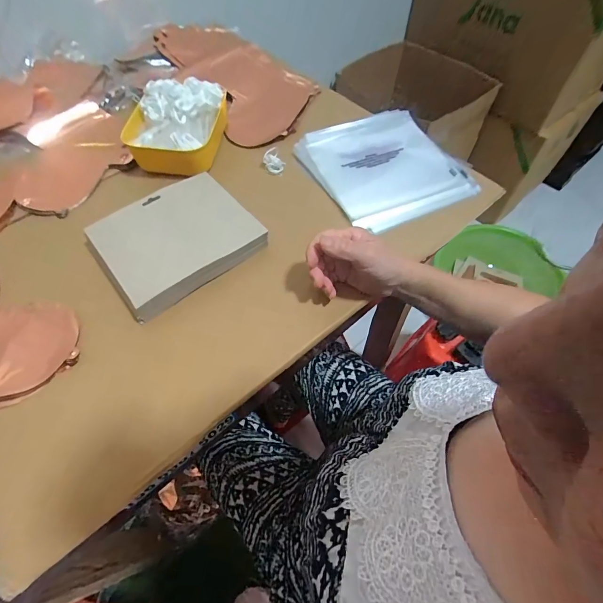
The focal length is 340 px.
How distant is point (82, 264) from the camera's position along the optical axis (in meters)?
0.464

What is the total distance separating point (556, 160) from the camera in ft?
5.225

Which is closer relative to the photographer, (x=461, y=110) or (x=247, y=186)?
(x=247, y=186)

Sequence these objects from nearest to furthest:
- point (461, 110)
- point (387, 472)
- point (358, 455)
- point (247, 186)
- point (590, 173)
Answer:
1. point (387, 472)
2. point (358, 455)
3. point (247, 186)
4. point (461, 110)
5. point (590, 173)

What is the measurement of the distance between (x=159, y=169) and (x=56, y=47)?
396mm

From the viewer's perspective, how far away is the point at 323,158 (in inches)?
21.89

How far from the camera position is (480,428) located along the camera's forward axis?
22.8 centimetres

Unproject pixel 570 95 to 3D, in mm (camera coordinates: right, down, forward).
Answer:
(1055, -810, 1321)

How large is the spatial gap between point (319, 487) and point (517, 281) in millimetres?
1446

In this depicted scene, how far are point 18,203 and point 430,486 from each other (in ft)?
2.135

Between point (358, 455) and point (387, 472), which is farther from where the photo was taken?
point (358, 455)

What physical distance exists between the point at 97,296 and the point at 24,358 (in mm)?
102

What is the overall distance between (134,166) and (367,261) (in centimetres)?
43.5

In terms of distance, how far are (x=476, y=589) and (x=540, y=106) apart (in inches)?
72.43

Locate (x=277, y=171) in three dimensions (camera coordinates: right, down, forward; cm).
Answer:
(-3.9, -21.4, 55.7)

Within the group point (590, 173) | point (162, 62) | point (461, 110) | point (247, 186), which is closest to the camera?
point (247, 186)

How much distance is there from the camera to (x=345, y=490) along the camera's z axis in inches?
10.12

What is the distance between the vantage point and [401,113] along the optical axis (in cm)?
59.5

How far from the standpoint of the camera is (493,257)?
140.8cm

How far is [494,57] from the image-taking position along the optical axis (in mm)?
1073

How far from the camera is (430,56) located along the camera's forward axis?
111.4cm

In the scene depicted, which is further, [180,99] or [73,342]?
[180,99]

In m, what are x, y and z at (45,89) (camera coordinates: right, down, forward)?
(-0.476, -0.396, 0.627)
